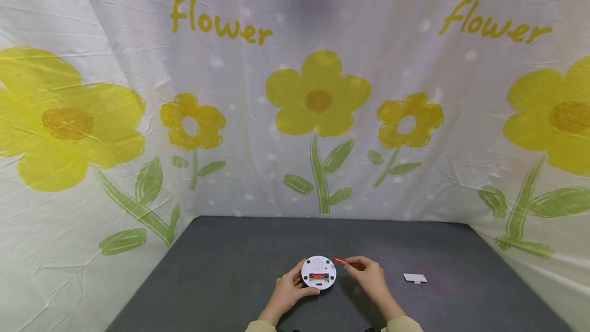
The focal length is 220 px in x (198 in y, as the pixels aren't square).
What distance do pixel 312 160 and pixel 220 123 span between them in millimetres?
299

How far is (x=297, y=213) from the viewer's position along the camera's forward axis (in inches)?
32.61

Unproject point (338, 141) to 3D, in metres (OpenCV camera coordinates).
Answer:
(0.117, -0.084, 0.673)

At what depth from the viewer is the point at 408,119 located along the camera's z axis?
628mm

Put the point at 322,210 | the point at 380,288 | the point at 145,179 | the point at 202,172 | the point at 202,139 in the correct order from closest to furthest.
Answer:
the point at 380,288
the point at 145,179
the point at 202,139
the point at 202,172
the point at 322,210

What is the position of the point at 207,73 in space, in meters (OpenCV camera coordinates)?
(-0.226, -0.252, 0.542)

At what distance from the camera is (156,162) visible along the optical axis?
55.9 cm

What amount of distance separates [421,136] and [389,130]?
98mm

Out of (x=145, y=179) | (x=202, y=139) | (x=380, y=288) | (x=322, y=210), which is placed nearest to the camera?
(x=380, y=288)

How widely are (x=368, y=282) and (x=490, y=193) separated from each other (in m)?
0.486

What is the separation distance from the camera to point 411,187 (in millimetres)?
749

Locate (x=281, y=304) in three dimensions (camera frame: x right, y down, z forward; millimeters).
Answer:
(-39, 326, 475)

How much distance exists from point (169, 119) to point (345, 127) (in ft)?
1.579

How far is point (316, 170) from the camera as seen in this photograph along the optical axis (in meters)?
0.729

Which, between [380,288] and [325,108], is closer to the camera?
[380,288]

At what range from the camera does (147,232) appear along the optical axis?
588 mm

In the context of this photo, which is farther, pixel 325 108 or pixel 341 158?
pixel 341 158

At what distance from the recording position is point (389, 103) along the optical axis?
616mm

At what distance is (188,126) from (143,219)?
296 mm

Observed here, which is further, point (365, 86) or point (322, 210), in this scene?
point (322, 210)

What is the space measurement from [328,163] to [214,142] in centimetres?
35.6

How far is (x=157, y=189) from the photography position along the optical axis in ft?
1.925

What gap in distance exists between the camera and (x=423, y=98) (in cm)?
60.0
